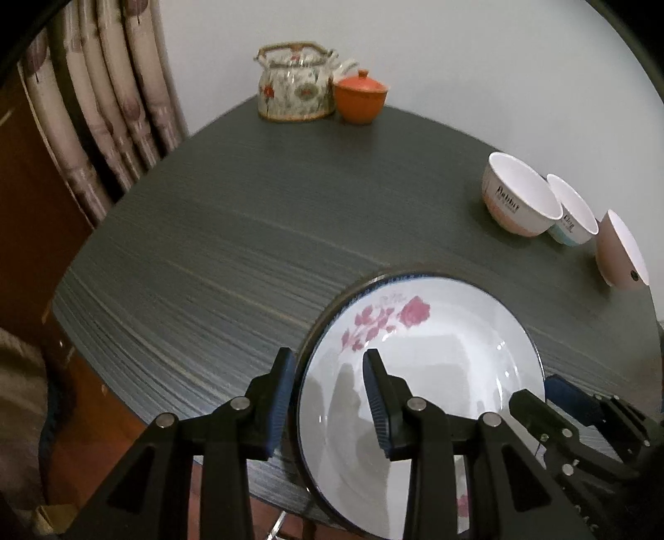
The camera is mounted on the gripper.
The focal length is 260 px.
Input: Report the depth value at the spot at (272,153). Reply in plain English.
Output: I'd estimate 27.8 centimeters.
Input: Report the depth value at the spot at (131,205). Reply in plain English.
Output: I'd estimate 23.2 centimeters.
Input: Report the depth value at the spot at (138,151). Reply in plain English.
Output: I'd estimate 53.0 centimeters.
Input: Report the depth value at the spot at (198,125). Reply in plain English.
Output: I'd estimate 59.8 centimeters.
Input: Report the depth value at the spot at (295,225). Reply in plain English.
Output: I'd estimate 21.9 centimeters.
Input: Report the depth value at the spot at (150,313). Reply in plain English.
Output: I'd estimate 17.0 centimeters.
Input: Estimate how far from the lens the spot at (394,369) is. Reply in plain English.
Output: Around 15.2 centimeters.
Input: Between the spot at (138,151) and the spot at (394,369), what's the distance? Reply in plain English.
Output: That's roughly 85.1 centimeters.
